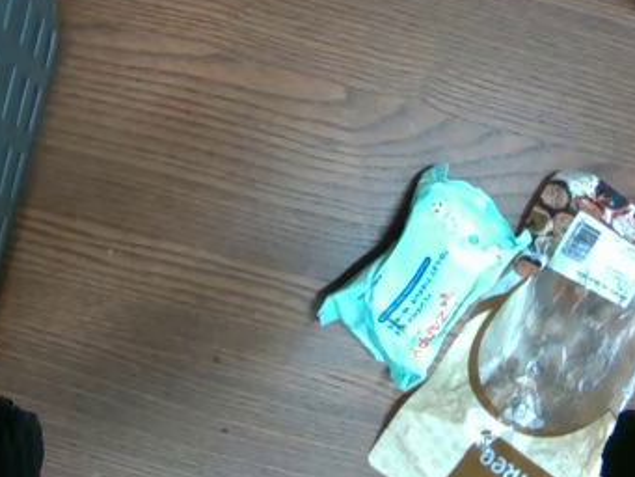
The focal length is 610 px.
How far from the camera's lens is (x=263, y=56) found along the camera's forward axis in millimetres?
381

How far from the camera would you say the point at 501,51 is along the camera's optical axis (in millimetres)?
392

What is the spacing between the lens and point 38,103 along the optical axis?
0.35m

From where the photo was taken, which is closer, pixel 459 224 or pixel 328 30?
pixel 459 224

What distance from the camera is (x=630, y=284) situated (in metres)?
0.35

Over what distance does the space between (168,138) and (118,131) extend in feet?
0.10

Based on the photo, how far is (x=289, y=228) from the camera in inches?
15.04

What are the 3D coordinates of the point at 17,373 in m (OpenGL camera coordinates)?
(-0.185, -0.083, -0.372)

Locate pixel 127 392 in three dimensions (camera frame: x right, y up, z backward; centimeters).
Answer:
(-11.8, -9.5, -37.6)

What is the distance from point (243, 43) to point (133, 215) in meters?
0.13

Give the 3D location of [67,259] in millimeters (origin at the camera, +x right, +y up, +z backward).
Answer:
(-154, -13, -374)

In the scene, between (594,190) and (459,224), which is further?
(594,190)

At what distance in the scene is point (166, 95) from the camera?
1.237 ft

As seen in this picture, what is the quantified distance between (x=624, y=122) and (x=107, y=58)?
13.32 inches

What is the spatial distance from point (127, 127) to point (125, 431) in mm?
188

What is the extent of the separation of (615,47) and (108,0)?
33.1 cm

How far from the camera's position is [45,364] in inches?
14.70

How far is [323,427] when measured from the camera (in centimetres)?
38.3

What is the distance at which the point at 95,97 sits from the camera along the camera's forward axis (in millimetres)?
374

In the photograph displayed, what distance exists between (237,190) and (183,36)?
104 mm
